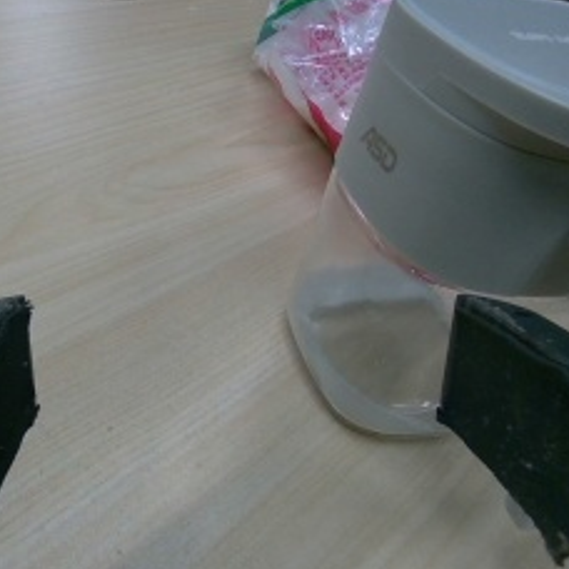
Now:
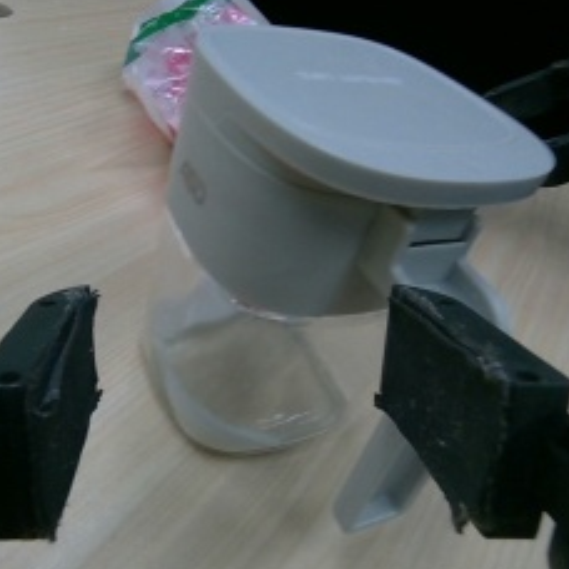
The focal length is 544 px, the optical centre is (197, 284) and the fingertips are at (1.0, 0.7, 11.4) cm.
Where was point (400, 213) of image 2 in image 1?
out of view
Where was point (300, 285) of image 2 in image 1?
[497, 261]
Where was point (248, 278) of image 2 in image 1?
[437, 251]
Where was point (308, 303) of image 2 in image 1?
[502, 280]
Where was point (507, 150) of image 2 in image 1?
out of view
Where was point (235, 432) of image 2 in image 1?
[385, 414]
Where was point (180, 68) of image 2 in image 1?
[321, 45]
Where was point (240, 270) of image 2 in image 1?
[430, 243]
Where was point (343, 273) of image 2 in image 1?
[551, 249]
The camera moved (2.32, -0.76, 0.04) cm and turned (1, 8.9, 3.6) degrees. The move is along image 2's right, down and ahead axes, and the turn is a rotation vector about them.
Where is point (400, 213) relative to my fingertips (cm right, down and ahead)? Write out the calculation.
Match in image 1: out of view, so can't triangulate
Depth ≈ 11.9 cm
Right of the camera = (x - centre x) × depth / focal length = (400 - 197) × 11.9 / 544 = 4.4 cm
Down from the camera = (y - centre y) × depth / focal length = (213 - 284) × 11.9 / 544 = -1.6 cm
From the fingertips = (right, down, depth) - fingertips = (4.4, -1.6, 11.9) - (1.0, 0.7, 11.4) = (3.4, -2.3, 0.5) cm
Between the fingers? no
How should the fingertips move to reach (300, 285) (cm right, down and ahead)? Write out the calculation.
Match in image 1: (497, 261)
Lens distortion: small
Corrected for the turn = (497, 261) rotated by (-1, -8.9, -3.6) degrees = (393, 257)
Disparity in x = 393 - 300 = 93 px
Pixels from centre = 393 - 197 = 196 px
Depth = (focal length × move right - pixels from centre × move ahead) / disparity = (544 × 2.32 - 196 × 0.04) / 93 = (1262.08 - 7.84) / 93 = 1254.24 / 93 = 13.5 cm
Right of the camera = (x - centre x) × depth / focal length = (300 - 197) × 13.5 / 544 = 2.6 cm
Down from the camera = (y - centre y) × depth / focal length = (285 - 284) × 13.5 / 544 = 0.0 cm
From the fingertips = (right, down, depth) - fingertips = (2.6, 0.0, 13.5) - (1.0, 0.7, 11.4) = (1.6, -0.7, 2.1) cm
Between the fingers? no
